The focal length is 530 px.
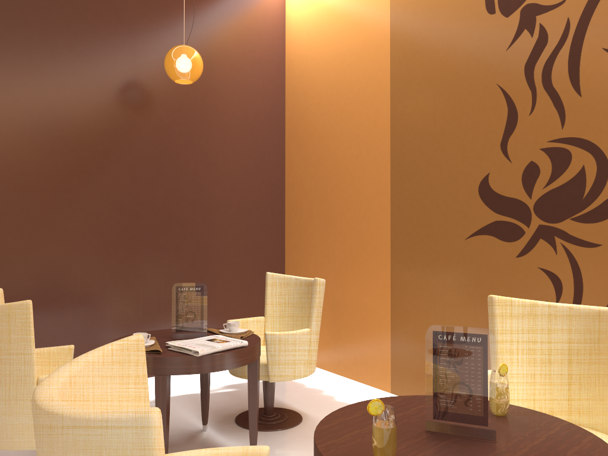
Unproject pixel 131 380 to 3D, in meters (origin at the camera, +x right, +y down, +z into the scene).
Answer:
(-0.46, 0.41, 1.42)

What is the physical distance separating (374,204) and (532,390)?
2.06 meters

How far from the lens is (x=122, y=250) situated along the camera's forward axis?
434 centimetres

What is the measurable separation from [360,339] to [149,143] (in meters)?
2.42

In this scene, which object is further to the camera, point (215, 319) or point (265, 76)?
point (265, 76)

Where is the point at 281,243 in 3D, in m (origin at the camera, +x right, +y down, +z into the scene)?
(-0.22, 0.15, 5.27)

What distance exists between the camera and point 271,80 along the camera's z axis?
5.23 m

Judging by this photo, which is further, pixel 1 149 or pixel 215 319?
pixel 215 319

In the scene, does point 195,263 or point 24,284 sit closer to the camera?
point 24,284

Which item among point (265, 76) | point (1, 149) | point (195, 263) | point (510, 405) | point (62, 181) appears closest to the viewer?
point (510, 405)

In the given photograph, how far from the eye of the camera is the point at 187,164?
4.70 m

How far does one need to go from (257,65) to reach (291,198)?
52.9 inches

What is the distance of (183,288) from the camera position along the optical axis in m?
3.17

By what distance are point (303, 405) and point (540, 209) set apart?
224cm

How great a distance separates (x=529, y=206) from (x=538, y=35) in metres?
0.99

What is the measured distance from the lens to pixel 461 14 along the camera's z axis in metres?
3.50

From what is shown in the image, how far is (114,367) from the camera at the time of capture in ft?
4.52

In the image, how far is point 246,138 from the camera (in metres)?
5.06

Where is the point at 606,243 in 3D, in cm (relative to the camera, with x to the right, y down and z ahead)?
(156, 8, 272)

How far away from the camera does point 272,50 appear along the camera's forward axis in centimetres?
524

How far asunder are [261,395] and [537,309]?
254 cm

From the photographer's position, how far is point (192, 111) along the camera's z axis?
15.6ft

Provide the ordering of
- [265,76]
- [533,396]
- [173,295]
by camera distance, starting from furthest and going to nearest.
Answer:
[265,76] → [173,295] → [533,396]
